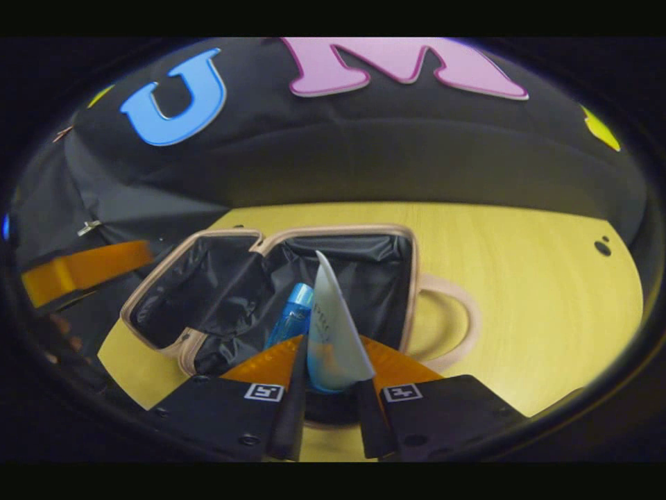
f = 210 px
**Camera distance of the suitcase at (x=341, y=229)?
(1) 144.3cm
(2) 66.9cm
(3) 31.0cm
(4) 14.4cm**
3

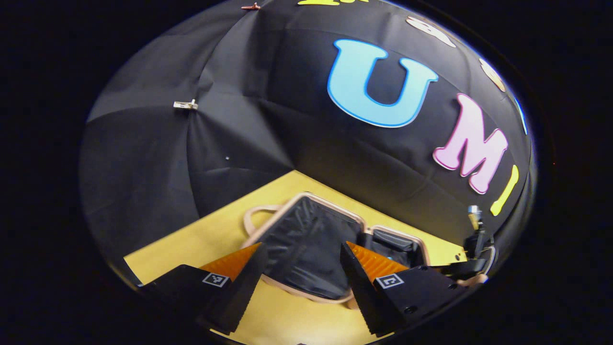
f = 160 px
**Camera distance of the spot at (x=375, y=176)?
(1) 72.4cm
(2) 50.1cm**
2

